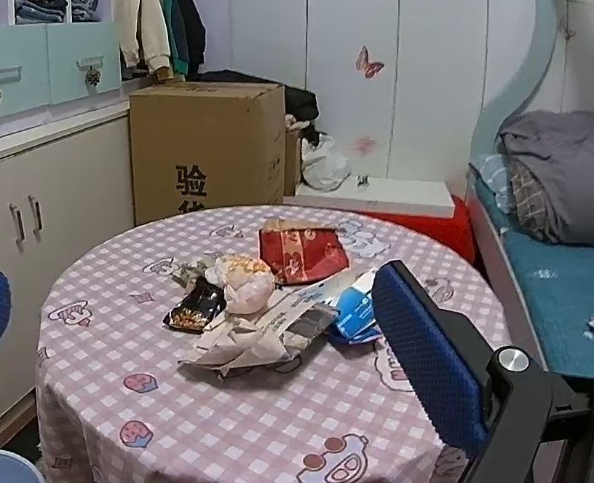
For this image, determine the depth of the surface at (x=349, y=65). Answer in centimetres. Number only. 183
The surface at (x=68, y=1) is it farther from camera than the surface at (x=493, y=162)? No.
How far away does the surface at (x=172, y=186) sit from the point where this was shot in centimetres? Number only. 141
